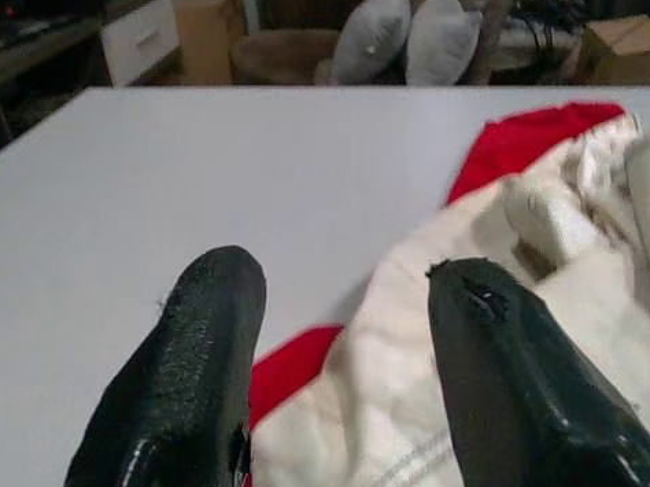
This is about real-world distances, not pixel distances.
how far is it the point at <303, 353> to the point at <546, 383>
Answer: 243 mm.
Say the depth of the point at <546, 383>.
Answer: 66 mm.
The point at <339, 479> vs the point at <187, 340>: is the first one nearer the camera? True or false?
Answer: False.
